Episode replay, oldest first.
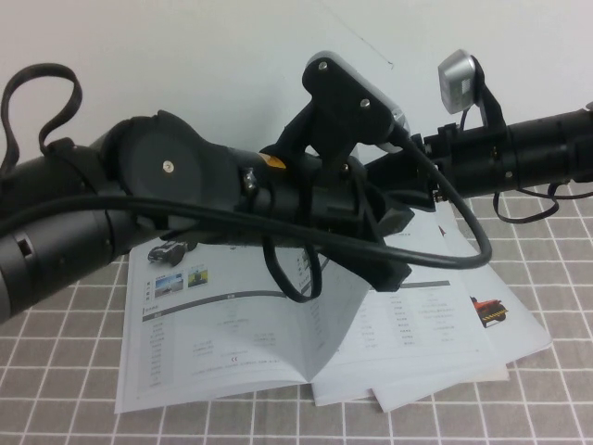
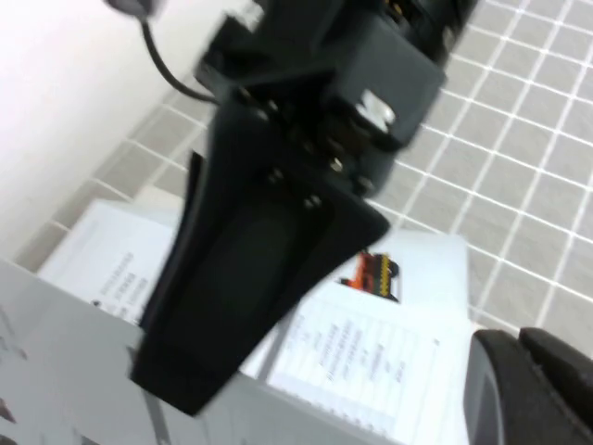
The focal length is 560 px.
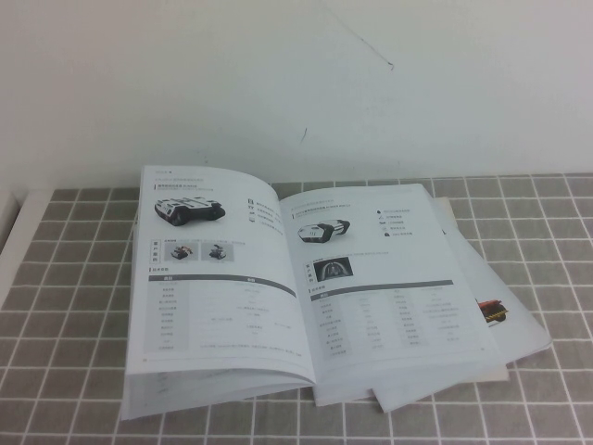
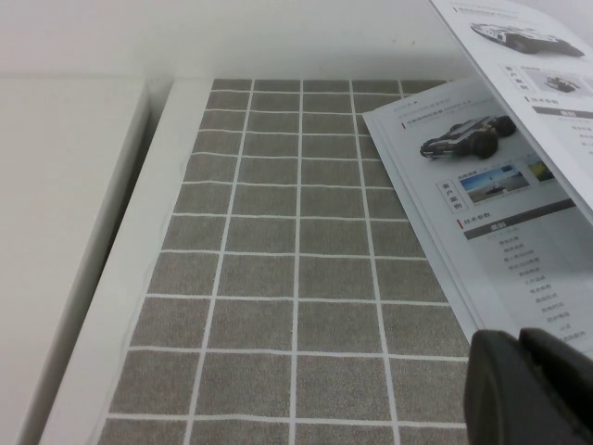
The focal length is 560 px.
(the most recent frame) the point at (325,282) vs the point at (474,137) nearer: The point at (325,282)
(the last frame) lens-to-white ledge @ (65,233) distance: 41.7 centimetres
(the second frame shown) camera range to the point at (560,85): 56.8 centimetres
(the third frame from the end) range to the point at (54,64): 43.9 centimetres
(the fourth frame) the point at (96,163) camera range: 48.9 centimetres
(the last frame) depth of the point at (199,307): 35.0 centimetres
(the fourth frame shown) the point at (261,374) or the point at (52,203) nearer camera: The point at (261,374)
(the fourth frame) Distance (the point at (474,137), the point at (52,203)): 34.4 centimetres
